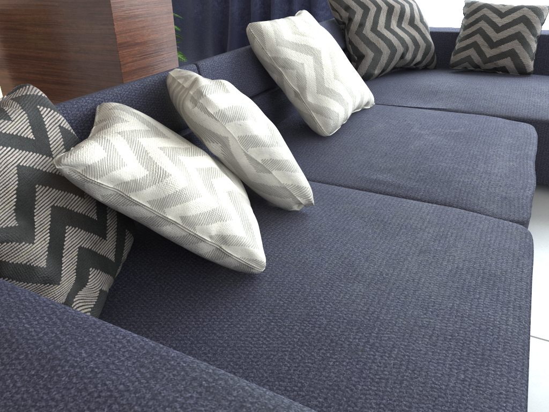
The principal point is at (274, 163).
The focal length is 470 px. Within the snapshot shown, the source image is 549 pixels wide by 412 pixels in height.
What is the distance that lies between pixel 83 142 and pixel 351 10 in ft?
6.19

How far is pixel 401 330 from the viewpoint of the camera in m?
0.76

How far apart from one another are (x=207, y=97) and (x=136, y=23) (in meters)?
1.70

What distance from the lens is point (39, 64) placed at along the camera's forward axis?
2.68 meters

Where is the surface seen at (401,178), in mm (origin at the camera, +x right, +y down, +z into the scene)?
(357, 43, 1329)

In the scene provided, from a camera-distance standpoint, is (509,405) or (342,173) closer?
(509,405)

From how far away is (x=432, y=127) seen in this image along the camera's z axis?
5.49 ft

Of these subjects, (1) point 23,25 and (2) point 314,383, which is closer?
(2) point 314,383

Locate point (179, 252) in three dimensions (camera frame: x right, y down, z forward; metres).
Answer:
(-0.20, 0.19, 0.99)

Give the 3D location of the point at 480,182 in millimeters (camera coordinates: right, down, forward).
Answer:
(560, 50, 1290)

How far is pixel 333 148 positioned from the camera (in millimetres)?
1532

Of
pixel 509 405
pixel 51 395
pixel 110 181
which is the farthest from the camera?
pixel 110 181

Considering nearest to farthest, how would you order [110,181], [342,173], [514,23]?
[110,181]
[342,173]
[514,23]

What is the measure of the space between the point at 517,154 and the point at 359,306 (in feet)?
3.13

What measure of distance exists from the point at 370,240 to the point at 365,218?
0.33ft

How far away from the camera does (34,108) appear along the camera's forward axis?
850 mm

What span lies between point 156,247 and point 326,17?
9.34 feet

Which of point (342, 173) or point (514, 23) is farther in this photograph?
point (514, 23)

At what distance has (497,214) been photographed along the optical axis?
1158mm

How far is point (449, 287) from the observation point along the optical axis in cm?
87

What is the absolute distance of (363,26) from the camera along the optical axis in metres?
2.37

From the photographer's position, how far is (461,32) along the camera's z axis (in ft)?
8.13

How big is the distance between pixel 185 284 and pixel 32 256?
0.96 ft
